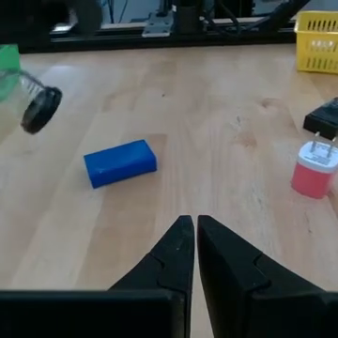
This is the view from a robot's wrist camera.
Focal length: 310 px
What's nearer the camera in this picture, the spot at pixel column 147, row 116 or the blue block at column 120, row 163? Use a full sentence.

The nearer to the camera, of the spot at pixel column 147, row 116 and the blue block at column 120, row 163, is the blue block at column 120, row 163.

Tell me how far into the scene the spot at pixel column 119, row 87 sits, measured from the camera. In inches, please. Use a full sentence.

The camera sees the spot at pixel column 119, row 87 at a depth of 17.1 inches.

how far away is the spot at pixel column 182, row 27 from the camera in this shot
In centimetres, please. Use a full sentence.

The z-distance from the camera to the spot at pixel column 182, row 27 is 54.7 centimetres.

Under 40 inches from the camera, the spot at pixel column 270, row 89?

yes

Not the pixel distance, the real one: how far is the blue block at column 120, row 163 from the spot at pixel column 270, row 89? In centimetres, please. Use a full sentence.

Between the blue block at column 120, row 163 and the spot at pixel column 270, row 89, the distance is 23.9 centimetres.

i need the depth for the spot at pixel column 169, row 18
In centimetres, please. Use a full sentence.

Seen from the camera, the spot at pixel column 169, row 18 lies at a depth of 61.1 centimetres.

